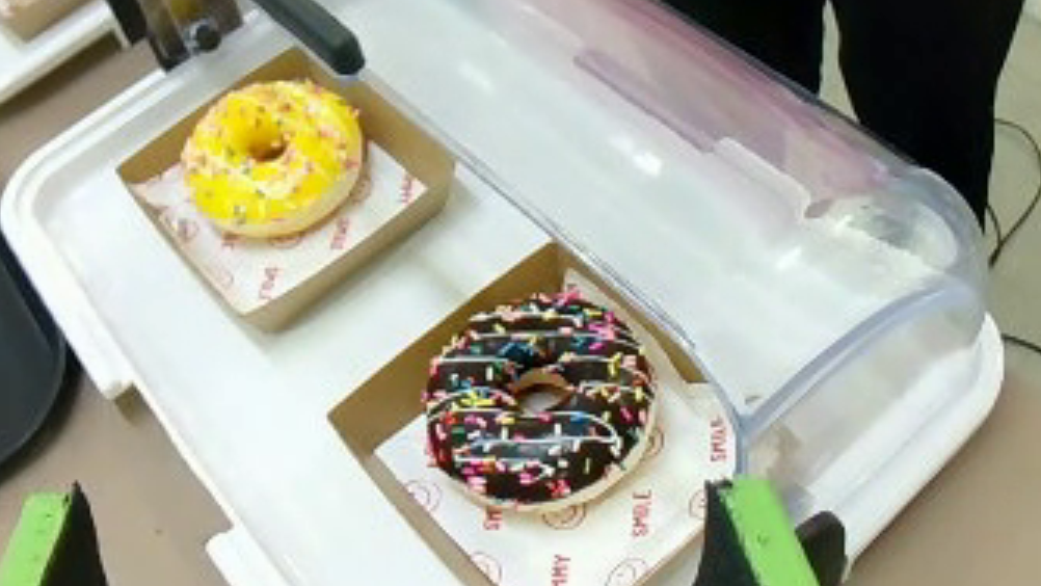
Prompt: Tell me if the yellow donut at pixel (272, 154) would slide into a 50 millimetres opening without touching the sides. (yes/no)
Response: No

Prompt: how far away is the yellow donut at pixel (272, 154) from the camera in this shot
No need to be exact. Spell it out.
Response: Five hundred eighty millimetres

